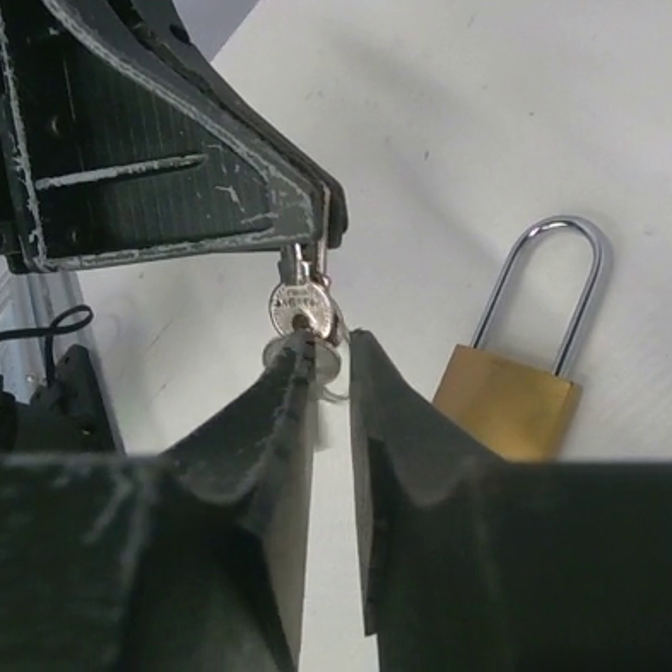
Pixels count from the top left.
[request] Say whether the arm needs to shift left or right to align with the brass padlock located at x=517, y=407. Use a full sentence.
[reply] Compared with the jaws, the brass padlock located at x=517, y=407 is off to the right.
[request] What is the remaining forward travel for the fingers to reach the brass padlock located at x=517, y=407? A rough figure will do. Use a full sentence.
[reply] Projected onto the approach axis, the distance from the fingertips to the brass padlock located at x=517, y=407 comes to 4 cm.
